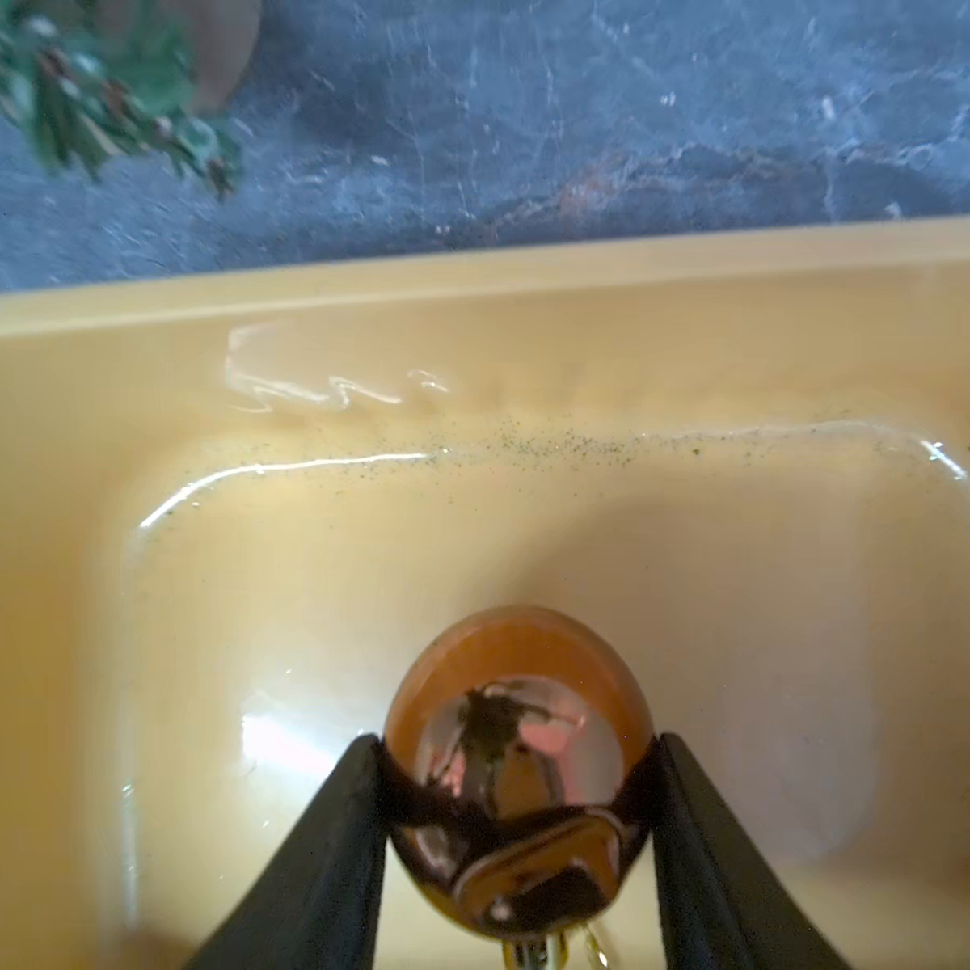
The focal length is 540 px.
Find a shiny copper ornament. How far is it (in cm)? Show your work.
Pixel: (516, 725)
Edge pixels: (396, 766), (646, 783)
Apparent span = √((646 − 396)² + (783 − 766)²) = 251 px
Real span ≈ 3.7 cm
Distance = focal length × real span / apparent span = 540 × 3.7 / 251 = 8.0 cm
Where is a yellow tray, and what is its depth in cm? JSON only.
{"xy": [904, 479], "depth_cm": 13.1}
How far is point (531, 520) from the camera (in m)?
0.131
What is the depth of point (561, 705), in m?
0.079
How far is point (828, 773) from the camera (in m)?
0.127
